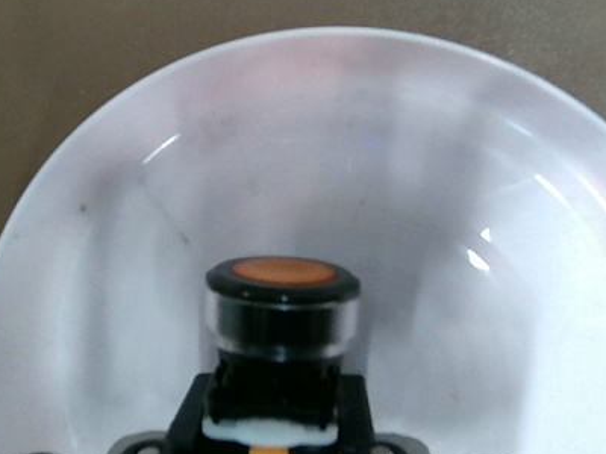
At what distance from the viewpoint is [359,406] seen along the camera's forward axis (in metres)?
0.14

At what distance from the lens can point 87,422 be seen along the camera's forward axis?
0.16m

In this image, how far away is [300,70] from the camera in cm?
13.4

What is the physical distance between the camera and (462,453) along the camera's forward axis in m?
0.15

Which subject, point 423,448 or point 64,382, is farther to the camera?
point 64,382

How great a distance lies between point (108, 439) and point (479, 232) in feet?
0.37

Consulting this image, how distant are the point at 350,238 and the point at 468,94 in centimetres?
4.5

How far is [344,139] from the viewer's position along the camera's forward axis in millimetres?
140

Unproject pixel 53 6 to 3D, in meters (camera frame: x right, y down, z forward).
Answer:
(-0.064, -0.057, 0.150)

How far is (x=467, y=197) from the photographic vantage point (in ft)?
0.46

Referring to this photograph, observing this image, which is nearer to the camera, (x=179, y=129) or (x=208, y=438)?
(x=208, y=438)

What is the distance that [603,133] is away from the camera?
122 mm

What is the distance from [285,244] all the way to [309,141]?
1.05 inches

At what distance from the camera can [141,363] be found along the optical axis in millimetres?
159

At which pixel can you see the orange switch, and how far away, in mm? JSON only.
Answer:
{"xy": [282, 318], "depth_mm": 118}

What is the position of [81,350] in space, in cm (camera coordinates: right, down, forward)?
(-5.9, 3.3, 15.9)

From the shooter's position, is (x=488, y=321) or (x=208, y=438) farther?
(x=488, y=321)

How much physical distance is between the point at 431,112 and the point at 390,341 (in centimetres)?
5.8
